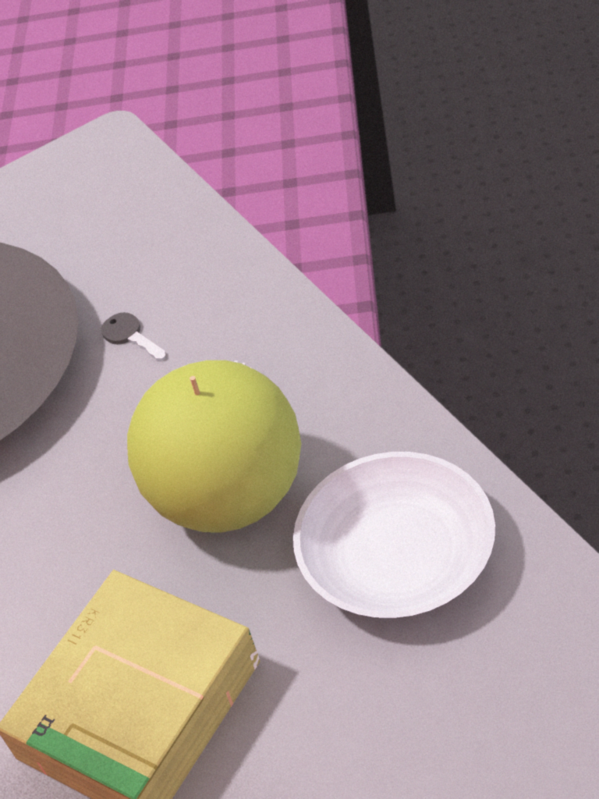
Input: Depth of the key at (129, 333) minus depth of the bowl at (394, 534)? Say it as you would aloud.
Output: Eleven centimetres
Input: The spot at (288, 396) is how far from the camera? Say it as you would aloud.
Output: Seventy centimetres
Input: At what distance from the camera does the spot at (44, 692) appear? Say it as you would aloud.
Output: Fifty-seven centimetres
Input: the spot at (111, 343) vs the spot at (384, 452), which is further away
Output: The spot at (111, 343)
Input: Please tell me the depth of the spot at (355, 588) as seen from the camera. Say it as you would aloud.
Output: Sixty-one centimetres
